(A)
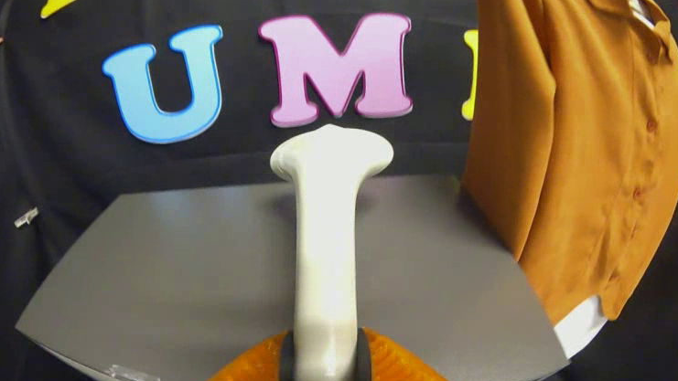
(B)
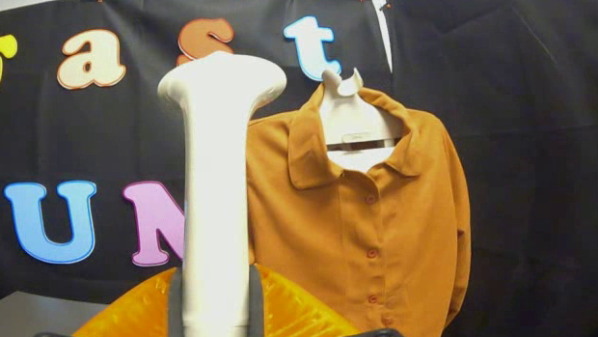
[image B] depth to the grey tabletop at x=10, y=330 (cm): 31
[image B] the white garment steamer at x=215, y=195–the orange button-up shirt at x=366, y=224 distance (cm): 37
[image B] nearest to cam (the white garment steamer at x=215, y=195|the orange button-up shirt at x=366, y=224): white garment steamer
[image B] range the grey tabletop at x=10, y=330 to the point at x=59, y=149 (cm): 66
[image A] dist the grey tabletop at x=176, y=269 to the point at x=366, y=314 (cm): 19
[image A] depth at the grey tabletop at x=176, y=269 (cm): 26
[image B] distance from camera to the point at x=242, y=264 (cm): 13
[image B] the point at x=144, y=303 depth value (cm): 10
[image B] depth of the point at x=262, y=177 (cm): 44
